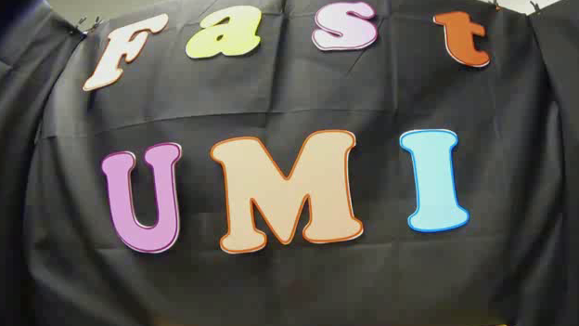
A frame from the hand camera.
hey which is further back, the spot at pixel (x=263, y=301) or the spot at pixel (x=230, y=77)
The spot at pixel (x=230, y=77).
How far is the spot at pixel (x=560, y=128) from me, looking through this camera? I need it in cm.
About 68.2 centimetres.
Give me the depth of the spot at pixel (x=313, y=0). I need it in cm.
About 88.2 centimetres.
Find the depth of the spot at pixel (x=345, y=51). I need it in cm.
About 83.3 centimetres.
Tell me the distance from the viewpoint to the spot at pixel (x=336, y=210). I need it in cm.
About 72.1 centimetres.
